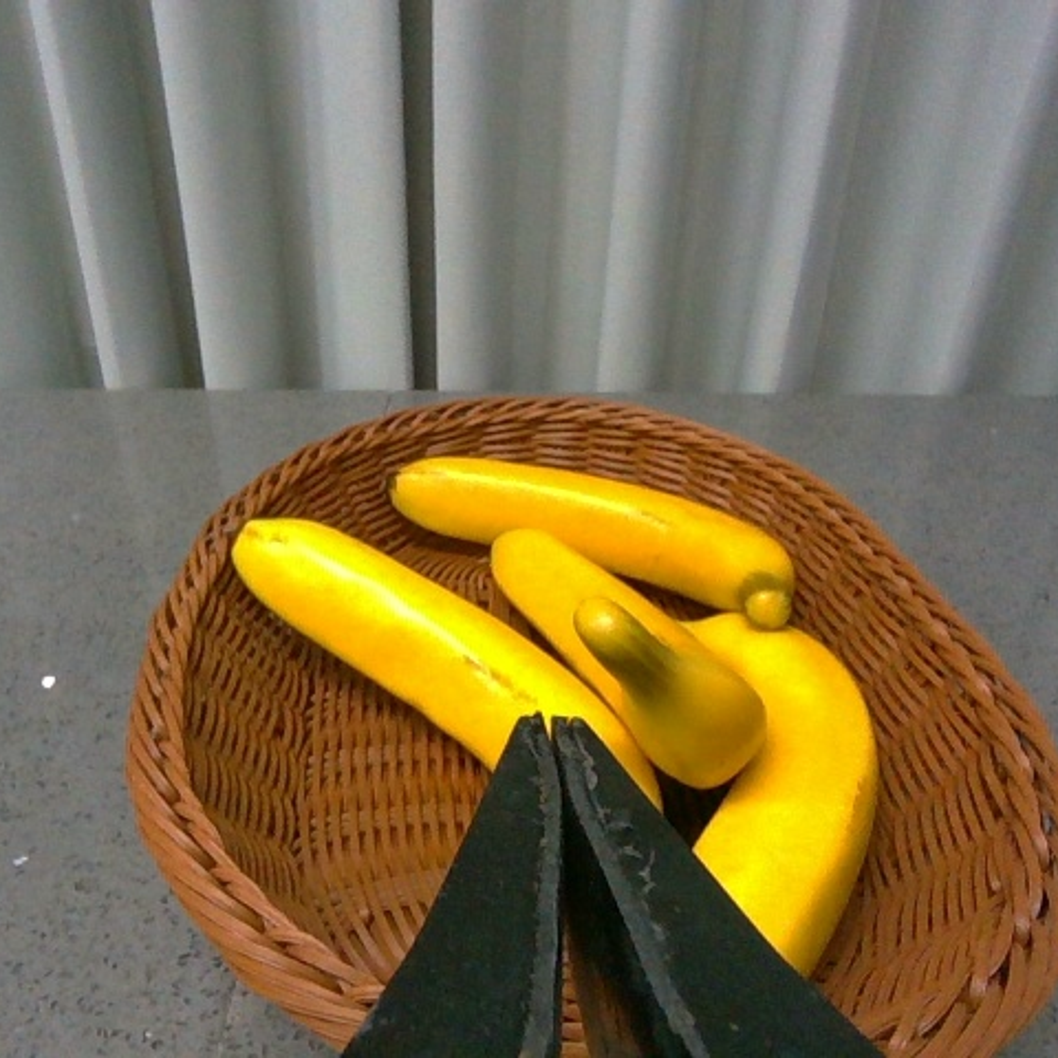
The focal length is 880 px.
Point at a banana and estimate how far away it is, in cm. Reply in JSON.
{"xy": [395, 627], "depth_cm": 29.4}
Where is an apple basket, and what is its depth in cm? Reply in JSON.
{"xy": [303, 805], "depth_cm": 28.2}
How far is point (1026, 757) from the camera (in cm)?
22.8
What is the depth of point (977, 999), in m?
0.176
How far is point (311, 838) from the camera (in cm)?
27.1
